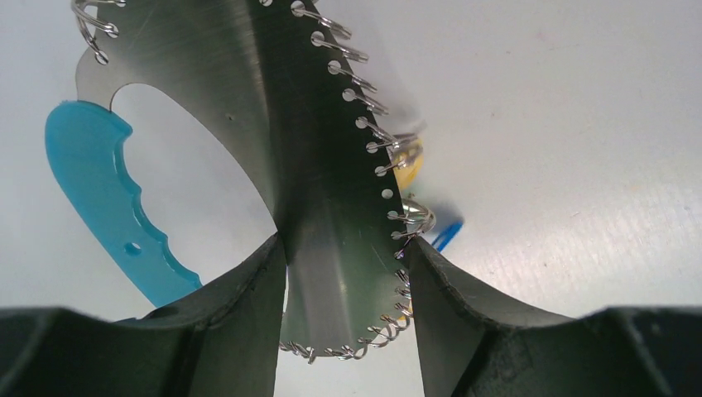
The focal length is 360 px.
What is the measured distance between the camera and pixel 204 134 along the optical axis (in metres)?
0.243

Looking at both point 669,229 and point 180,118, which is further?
point 180,118

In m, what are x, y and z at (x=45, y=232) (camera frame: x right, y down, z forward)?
(-0.265, 0.027, 0.303)

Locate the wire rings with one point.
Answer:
(363, 125)

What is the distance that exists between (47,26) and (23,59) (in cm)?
3.5

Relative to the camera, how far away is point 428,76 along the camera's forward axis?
0.200 m

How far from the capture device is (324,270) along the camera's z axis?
14.8 centimetres

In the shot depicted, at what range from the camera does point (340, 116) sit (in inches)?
4.59

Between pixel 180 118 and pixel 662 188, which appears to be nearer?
pixel 662 188

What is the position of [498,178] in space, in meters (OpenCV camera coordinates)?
(0.083, -0.014, 0.205)

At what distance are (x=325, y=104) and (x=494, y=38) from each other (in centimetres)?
12.4

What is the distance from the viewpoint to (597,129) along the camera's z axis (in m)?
0.187

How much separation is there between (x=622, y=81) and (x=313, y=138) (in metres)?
0.166

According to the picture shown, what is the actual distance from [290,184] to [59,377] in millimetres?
97

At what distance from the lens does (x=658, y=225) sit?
19.2cm

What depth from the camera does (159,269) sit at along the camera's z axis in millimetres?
153

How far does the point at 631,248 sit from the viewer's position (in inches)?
7.79

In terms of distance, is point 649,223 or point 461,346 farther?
point 649,223
